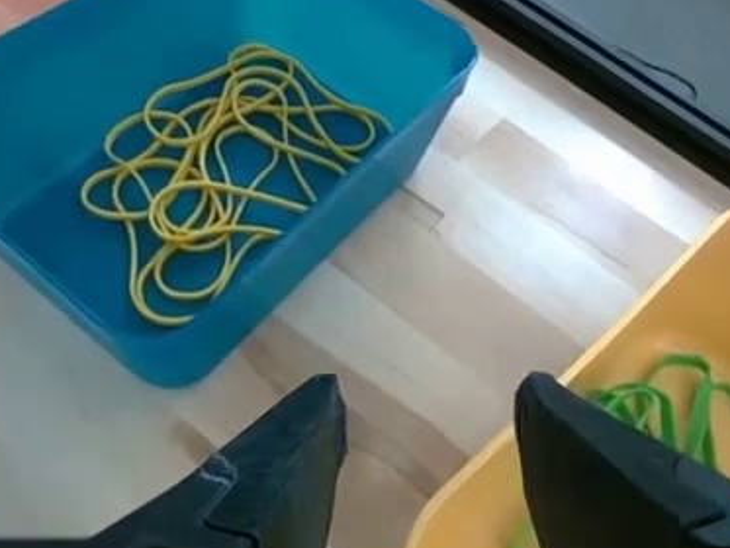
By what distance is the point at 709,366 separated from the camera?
0.268m

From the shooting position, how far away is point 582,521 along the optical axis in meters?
0.079

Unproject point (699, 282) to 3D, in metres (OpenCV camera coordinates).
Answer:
(0.130, 0.003, 0.244)

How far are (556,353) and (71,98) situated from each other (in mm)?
225

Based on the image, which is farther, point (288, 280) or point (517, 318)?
point (517, 318)

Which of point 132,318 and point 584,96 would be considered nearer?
point 132,318

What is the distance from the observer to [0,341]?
0.779ft

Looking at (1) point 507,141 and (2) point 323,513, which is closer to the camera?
(2) point 323,513

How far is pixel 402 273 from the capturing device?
0.279m

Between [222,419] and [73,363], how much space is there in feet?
0.195

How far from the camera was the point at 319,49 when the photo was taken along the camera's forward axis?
1.031 feet

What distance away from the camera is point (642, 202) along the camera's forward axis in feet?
1.055

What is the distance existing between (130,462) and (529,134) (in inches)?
9.61

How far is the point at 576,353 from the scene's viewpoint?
10.69 inches

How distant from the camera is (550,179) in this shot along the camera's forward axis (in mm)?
320

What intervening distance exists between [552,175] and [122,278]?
8.20 inches

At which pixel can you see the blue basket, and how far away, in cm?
(177,167), 28.1 cm

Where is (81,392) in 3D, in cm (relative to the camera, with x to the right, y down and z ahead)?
(-10.3, 4.3, 23.2)
